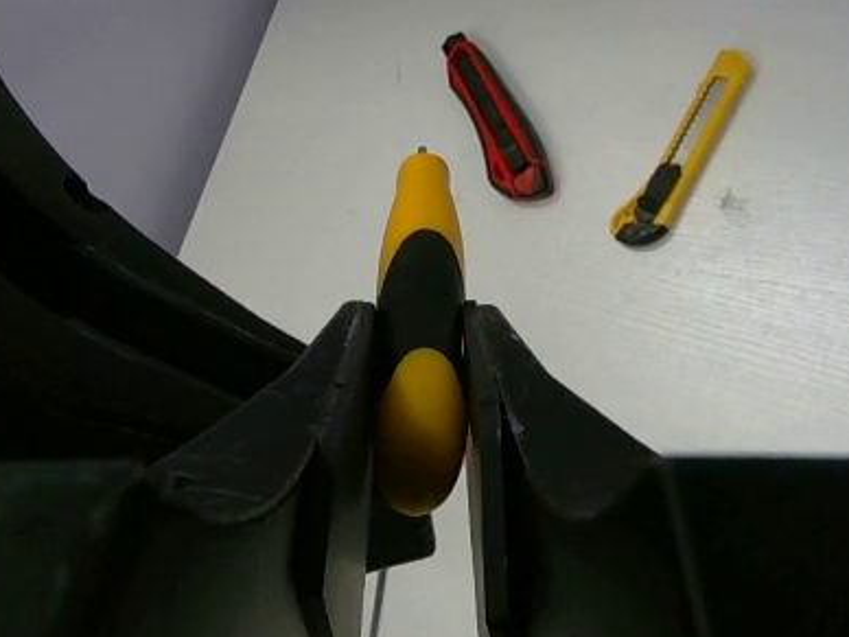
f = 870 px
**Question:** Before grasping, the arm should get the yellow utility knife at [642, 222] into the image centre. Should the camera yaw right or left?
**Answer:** right

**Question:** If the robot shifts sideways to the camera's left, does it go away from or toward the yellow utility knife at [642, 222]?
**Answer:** away from

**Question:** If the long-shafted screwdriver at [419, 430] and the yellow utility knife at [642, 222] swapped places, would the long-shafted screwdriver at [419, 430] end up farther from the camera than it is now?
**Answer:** yes

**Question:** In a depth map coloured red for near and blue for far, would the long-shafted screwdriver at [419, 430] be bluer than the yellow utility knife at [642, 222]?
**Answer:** no

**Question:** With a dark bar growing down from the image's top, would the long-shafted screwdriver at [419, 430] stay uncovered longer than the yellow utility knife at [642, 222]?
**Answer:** yes

